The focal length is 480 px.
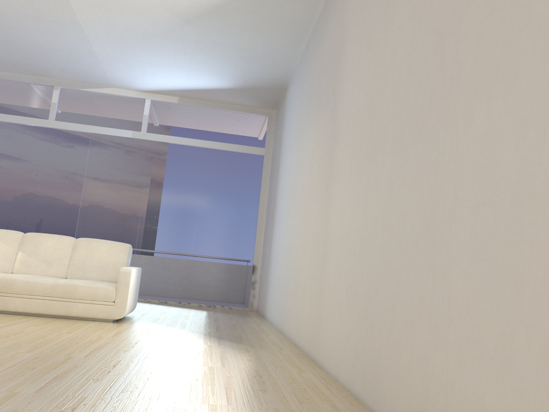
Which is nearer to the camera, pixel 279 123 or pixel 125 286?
pixel 125 286

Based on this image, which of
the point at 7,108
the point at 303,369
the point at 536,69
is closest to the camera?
the point at 536,69

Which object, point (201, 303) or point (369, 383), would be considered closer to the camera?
point (369, 383)

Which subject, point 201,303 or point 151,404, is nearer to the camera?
point 151,404

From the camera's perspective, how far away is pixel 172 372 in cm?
286

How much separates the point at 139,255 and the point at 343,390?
19.2ft

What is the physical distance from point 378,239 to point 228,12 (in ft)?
12.9

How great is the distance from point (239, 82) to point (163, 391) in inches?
230

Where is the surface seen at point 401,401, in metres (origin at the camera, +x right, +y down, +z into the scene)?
(0.56, 0.86, 2.10)

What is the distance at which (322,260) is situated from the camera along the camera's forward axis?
3853mm

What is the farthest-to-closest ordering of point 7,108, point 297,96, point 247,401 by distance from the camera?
point 7,108 > point 297,96 > point 247,401

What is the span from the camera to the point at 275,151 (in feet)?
26.5

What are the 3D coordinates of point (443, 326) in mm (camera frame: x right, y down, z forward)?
(645, 460, 1819)

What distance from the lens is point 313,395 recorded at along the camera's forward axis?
2.63 m

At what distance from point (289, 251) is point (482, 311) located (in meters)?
3.96

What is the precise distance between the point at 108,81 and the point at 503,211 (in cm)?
768

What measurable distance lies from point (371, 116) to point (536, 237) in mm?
1787

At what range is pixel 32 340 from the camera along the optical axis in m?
3.47

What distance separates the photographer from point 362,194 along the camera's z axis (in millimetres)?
3003

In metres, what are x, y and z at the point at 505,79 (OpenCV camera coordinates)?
(0.78, -0.43, 1.60)

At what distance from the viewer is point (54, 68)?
7.67m

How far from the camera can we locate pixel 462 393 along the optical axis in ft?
5.37

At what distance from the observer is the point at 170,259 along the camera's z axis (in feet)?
26.5
